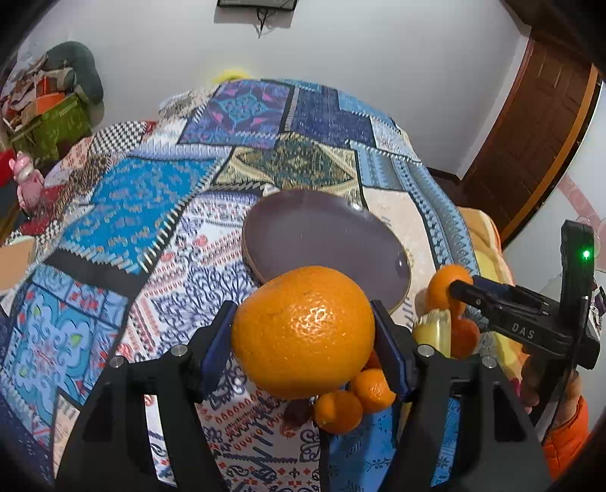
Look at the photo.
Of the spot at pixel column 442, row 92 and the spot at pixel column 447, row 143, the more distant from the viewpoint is the spot at pixel column 447, row 143.
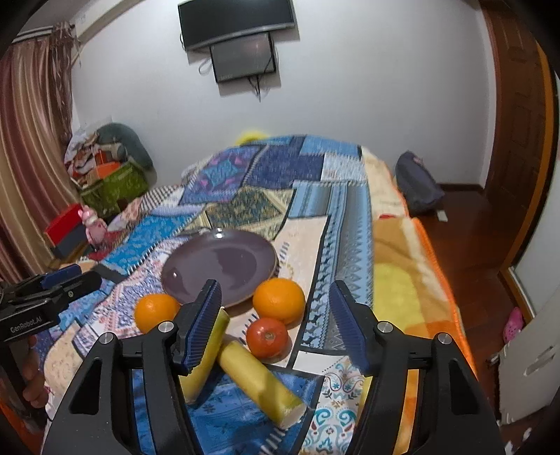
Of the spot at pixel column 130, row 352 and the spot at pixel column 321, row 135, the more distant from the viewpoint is the spot at pixel column 321, row 135.
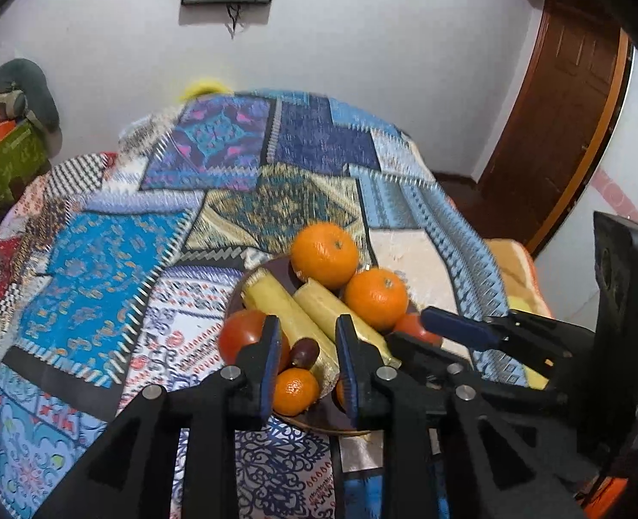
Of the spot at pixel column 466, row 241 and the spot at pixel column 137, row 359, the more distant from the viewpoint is the spot at pixel column 466, row 241.
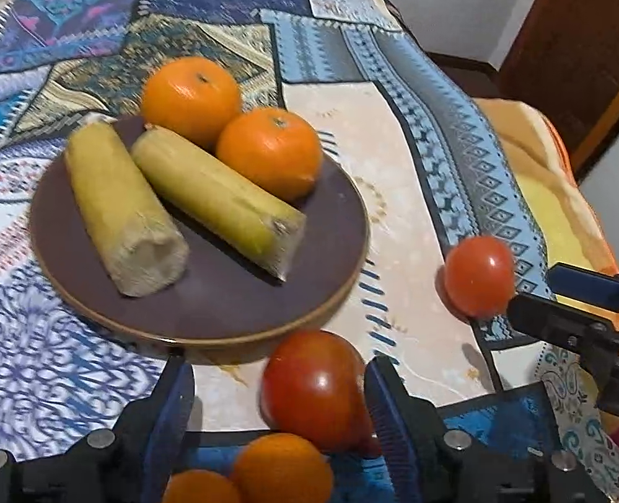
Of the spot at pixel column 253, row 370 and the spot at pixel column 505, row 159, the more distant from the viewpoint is the spot at pixel column 505, row 159.
